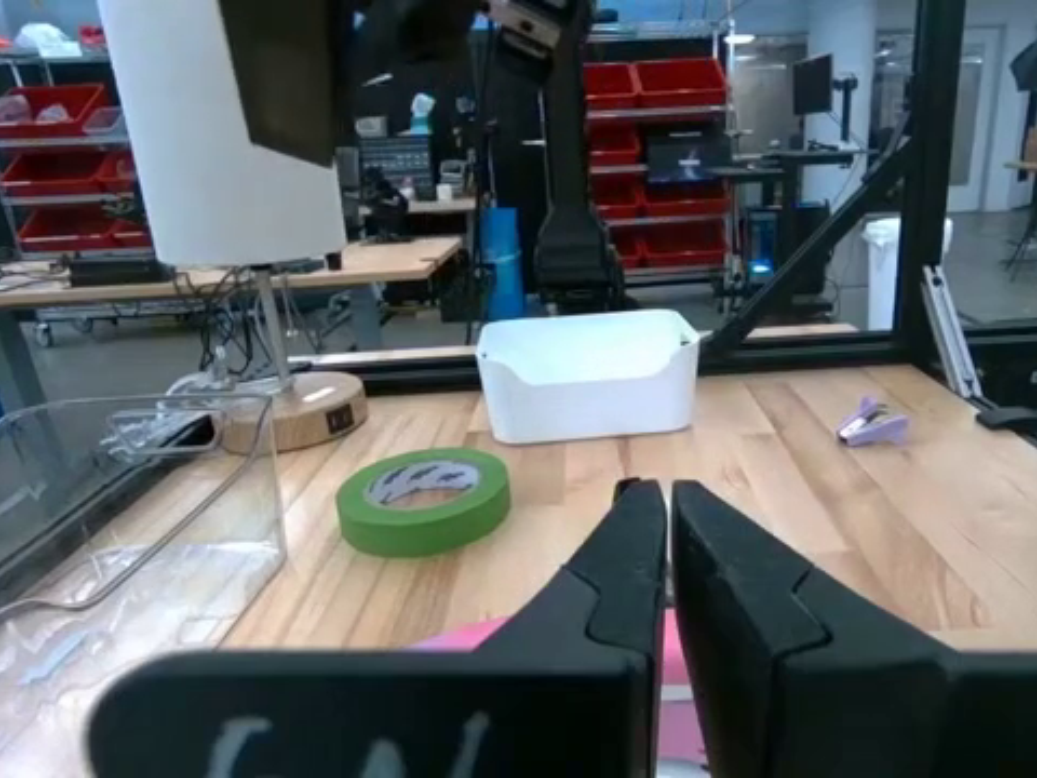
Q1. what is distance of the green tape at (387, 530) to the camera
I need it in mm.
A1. Approx. 450 millimeters

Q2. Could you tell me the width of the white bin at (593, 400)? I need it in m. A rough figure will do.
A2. Approx. 0.18 meters

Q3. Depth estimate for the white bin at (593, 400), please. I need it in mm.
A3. Approx. 604 millimeters

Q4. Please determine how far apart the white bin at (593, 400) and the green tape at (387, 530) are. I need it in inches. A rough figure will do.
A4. Approx. 9 inches

